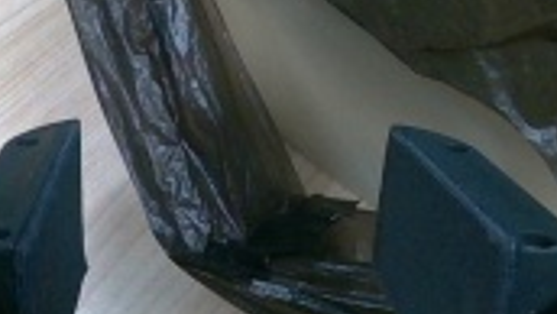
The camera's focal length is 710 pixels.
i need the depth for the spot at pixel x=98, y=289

222 millimetres.

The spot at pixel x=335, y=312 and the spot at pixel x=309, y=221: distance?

29 millimetres.

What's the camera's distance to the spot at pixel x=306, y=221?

178 millimetres.

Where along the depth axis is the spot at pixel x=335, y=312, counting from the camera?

155 millimetres.

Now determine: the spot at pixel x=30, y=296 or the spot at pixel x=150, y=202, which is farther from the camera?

The spot at pixel x=150, y=202.

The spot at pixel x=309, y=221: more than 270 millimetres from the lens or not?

No.

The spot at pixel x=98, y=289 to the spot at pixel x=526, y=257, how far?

170 millimetres.

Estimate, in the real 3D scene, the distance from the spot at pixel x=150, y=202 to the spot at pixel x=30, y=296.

88 millimetres.

